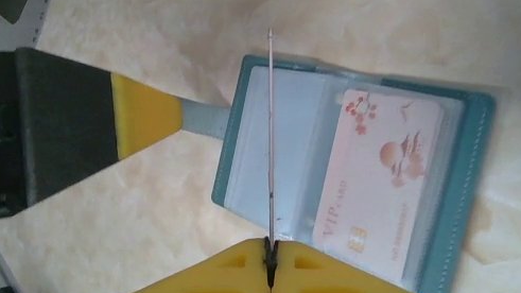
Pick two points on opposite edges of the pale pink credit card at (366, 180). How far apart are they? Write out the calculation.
Actual size ≈ 5.2 cm
Endpoints: (327, 170), (421, 194)
Size in the image = √((421 - 327)² + (194 - 170)²) = 97 px
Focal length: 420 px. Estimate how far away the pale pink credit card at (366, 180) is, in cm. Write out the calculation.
Distance = focal length · actual size / size in the image = 420 · 5.2 / 97 = 22.5 cm
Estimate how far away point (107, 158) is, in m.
0.16
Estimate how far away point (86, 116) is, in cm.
16.1
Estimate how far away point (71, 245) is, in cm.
40.0
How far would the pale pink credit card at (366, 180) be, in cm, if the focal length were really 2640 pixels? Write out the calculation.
Distance = focal length · actual size / size in the image = 2640 · 5.2 / 97 = 141.5 cm
